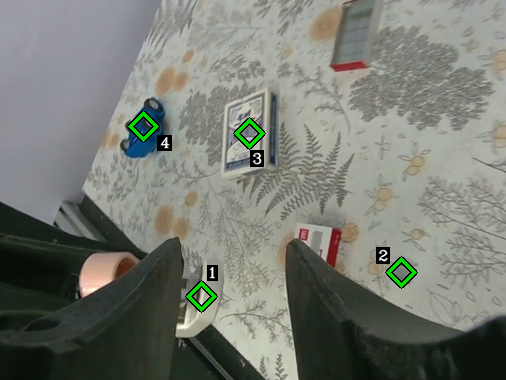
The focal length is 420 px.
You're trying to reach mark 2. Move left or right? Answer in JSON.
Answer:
{"estimate": "right"}
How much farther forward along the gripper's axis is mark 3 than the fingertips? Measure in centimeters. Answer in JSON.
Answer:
{"estimate_cm": 25.3}
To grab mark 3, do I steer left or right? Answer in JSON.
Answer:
{"estimate": "right"}
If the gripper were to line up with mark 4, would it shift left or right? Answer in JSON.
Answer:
{"estimate": "left"}
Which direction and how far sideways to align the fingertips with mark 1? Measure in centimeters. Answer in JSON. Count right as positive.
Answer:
{"right_cm": -1.3}
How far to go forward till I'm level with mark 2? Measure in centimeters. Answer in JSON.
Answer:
{"estimate_cm": 7.7}
